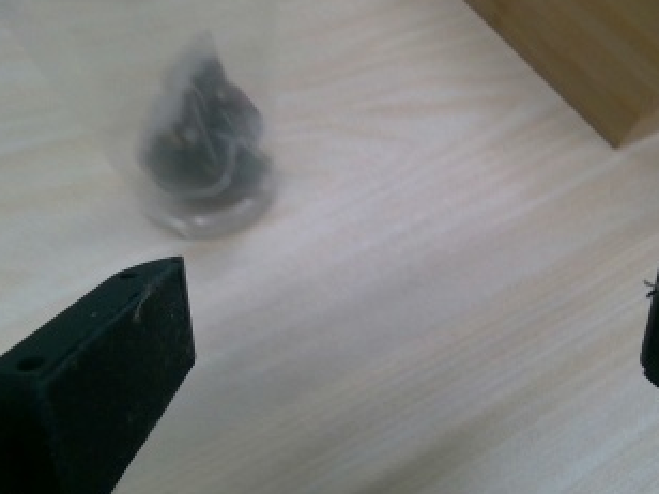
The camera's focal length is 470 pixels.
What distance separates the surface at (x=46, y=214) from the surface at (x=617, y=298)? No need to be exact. My estimate is 8 inches.
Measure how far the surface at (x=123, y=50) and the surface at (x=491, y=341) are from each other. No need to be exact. It comes to 8 inches.
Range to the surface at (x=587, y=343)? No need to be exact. Its depth is about 6 inches.
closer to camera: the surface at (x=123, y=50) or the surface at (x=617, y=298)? That's the surface at (x=617, y=298).
